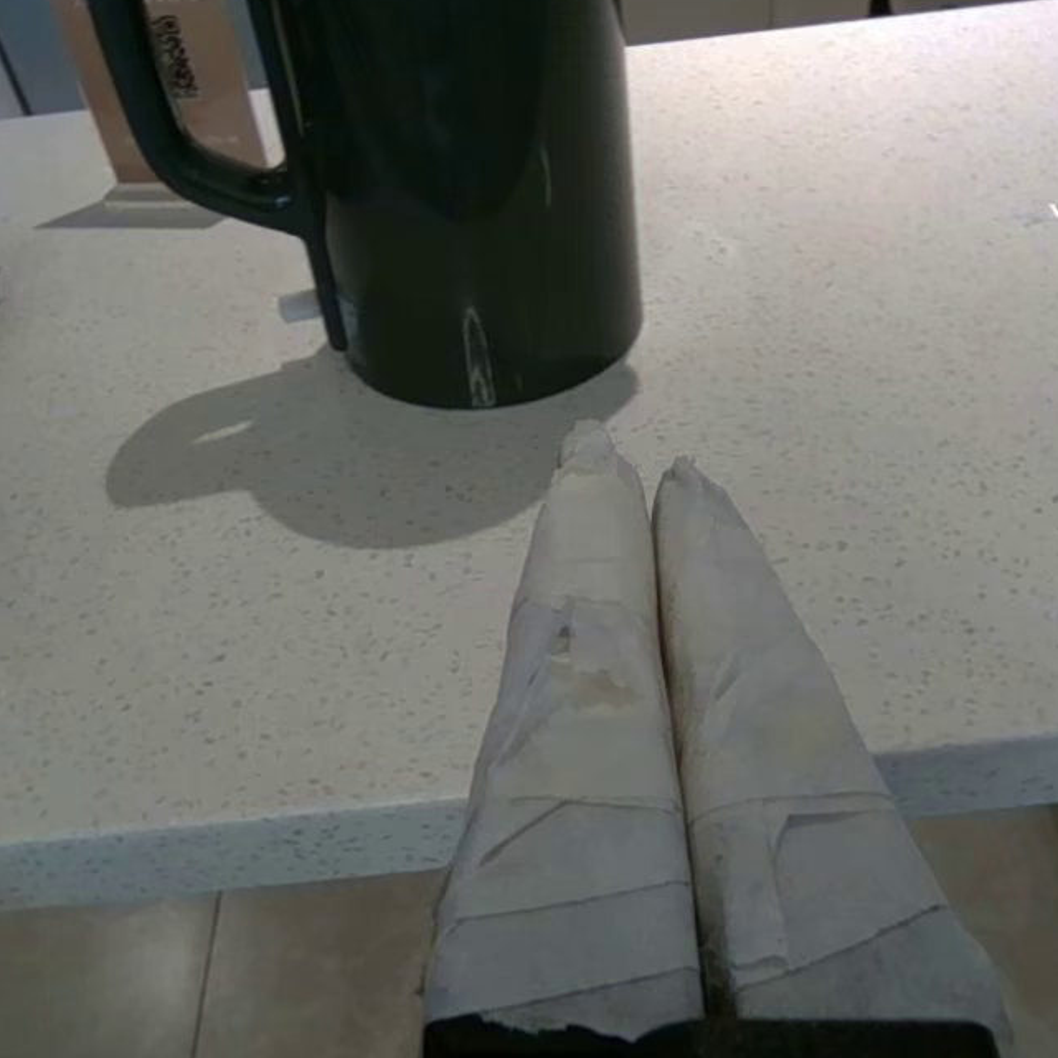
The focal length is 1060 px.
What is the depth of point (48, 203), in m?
0.628
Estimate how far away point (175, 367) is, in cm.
49.0
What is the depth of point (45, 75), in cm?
168.1
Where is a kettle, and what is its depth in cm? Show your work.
Location: (469, 174)
Opposite edges: (175, 193), (634, 193)
Apparent span = 634 − 175 = 459 px
Real span ≈ 18.0 cm
Distance = focal length × real span ÷ apparent span = 1060 × 18.0 ÷ 459 = 41.6 cm
